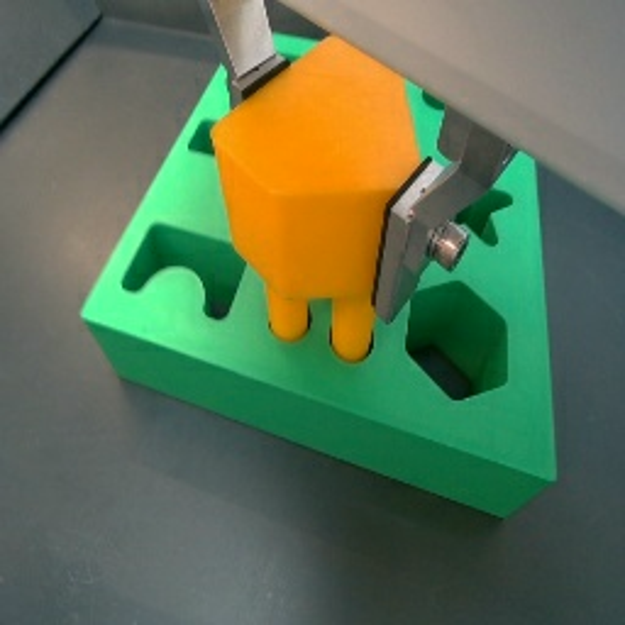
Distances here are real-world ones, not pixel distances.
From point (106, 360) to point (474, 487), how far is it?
0.707 ft

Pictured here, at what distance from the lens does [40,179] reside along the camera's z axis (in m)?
0.308

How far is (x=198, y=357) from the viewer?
0.181 meters

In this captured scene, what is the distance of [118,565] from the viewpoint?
0.186 m

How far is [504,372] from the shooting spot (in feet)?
0.597

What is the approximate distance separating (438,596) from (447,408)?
0.231 feet

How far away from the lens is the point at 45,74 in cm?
37.3

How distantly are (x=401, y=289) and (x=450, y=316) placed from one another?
114 mm

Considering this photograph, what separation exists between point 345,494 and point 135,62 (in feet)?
1.236

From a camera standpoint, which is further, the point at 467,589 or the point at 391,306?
the point at 467,589

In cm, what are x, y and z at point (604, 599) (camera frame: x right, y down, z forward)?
(14.2, 10.3, 18.0)

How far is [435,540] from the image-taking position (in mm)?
191

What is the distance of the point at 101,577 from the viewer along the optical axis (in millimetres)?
183

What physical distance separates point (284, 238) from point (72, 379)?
7.06 inches

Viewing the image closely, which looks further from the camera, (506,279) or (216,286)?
(216,286)

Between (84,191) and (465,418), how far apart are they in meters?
0.301

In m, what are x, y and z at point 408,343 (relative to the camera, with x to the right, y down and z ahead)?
(0.064, 0.014, 0.234)

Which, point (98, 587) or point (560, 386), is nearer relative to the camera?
point (98, 587)

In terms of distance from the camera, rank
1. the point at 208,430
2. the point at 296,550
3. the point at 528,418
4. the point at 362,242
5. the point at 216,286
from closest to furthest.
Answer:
the point at 362,242 → the point at 528,418 → the point at 296,550 → the point at 208,430 → the point at 216,286

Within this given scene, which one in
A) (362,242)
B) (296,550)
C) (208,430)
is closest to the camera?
(362,242)

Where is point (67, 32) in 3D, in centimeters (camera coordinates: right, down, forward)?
(-24.8, -21.8, 39.2)

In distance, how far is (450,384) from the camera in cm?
22.8

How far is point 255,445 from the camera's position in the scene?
0.212 m
